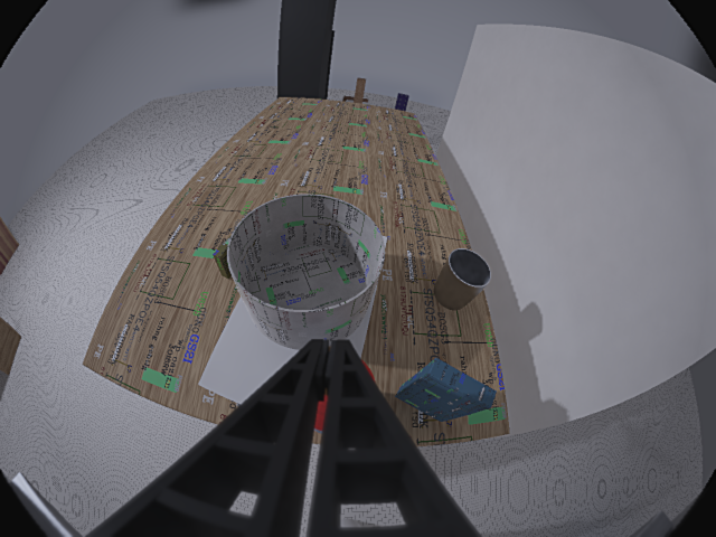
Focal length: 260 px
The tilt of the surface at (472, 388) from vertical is 89 deg.
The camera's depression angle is 51 deg.
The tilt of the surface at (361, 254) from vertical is 0 deg.
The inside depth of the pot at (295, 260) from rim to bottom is 11.0 cm.
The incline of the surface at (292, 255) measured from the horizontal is 0 deg.
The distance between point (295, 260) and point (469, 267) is 30.0 cm.
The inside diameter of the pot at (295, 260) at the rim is 19.2 cm.
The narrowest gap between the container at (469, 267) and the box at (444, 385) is 15.1 cm.
